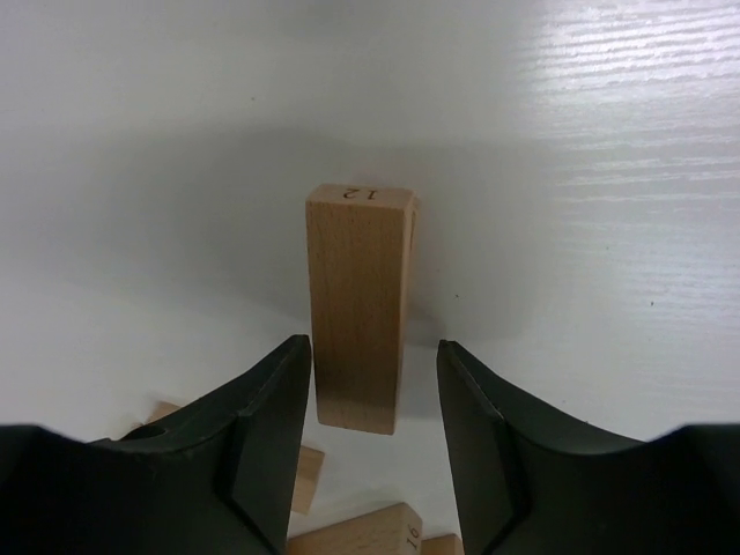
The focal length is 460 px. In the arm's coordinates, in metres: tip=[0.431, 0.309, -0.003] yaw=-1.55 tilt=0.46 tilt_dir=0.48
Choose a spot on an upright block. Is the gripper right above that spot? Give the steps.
Upright block: at (359, 312)
Going straight down, the gripper lands at: (369, 349)
Offset right in the image ≈ 0.001 m
Offset up in the image ≈ 0.024 m
Image right, in the arm's axes = (cos(yaw), sin(yaw)) = (cos(-1.55), sin(-1.55)) = (0.021, -1.000)
Image up, in the arm's axes = (-sin(yaw), cos(yaw)) = (1.000, 0.021)
Move = offset right * image right + offset up * image up = 0.001 * (0.021, -1.000) + 0.024 * (1.000, 0.021) = (0.024, 0.000) m
New position = tip + move = (0.431, 0.309) + (0.024, 0.000) = (0.455, 0.309) m
Length of the move = sqrt(0.024^2 + 0.000^2) = 0.024 m
Lined up (within 0.02 m)? 0.024 >= 0.02, so no
